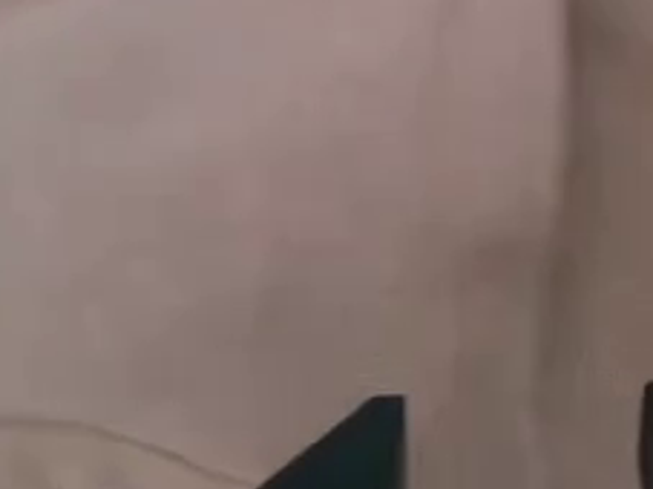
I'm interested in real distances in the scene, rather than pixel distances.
> How much distance lies between the spot at (x=519, y=378) and the spot at (x=634, y=237), point to point? No need to be exact.
around 0.03 m
> Find the real distance, not the image one, between the spot at (x=130, y=58) and the spot at (x=614, y=245). No need to be exact.
around 0.08 m
> How far does the camera sit from the spot at (x=614, y=245)? No need to be exact.
around 0.14 m
> What distance is the spot at (x=130, y=58) from the camera at? No need to be exact.
around 0.16 m
> I want to know how far the spot at (x=257, y=53) is from the spot at (x=588, y=254). No need to be exact.
around 0.06 m
> From where this photo was taken, how far away is the spot at (x=300, y=404)? No need to be exact.
around 0.15 m
> Quick one: depth of the spot at (x=519, y=378)? No need to be exact.
around 0.14 m
> Can you tell how far the spot at (x=588, y=254) is from the camera? No need to be exact.
around 0.14 m
